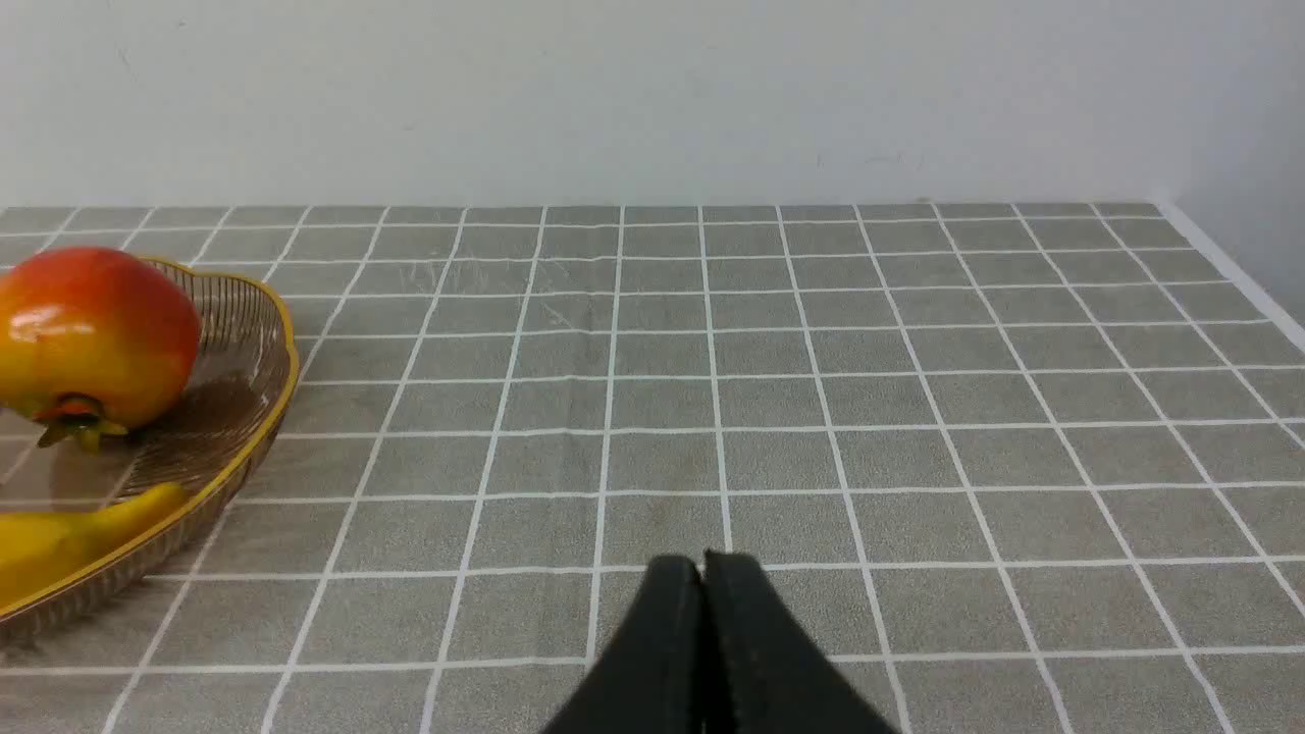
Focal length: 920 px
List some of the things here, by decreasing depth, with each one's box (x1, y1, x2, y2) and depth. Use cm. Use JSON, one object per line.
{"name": "brown wicker basket", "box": [0, 258, 300, 648], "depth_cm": 40.6}
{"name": "yellow banana", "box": [0, 482, 189, 610], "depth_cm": 29.9}

